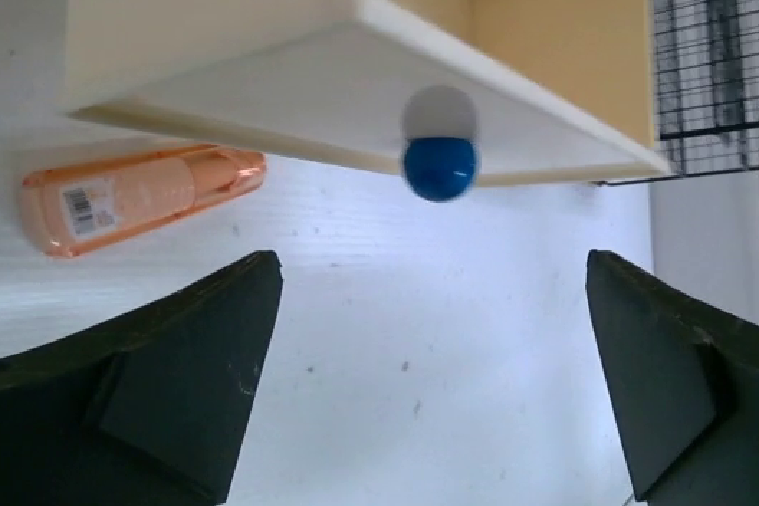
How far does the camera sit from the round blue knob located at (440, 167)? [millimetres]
135
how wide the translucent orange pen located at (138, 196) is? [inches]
1.0
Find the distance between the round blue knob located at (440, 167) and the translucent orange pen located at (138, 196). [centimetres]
10.9
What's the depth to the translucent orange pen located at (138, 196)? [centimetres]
18.0
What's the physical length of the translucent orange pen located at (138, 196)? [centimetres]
8.2
